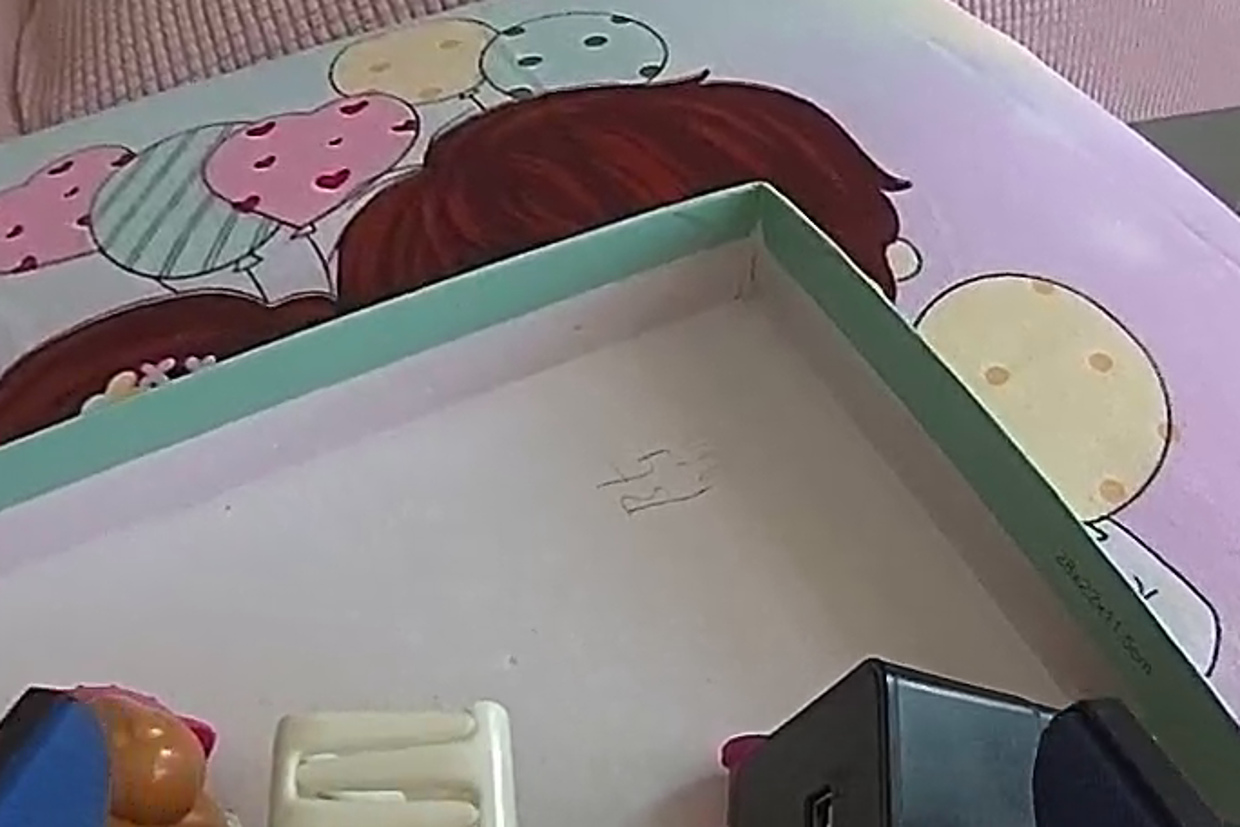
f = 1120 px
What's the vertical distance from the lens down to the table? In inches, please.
about 6.7 in
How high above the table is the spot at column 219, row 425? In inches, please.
about 0.7 in
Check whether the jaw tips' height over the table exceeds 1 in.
yes
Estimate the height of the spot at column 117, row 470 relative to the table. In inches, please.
about 0.6 in
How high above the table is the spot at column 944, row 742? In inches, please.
about 1.8 in
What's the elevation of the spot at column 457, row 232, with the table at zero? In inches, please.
about 0.0 in
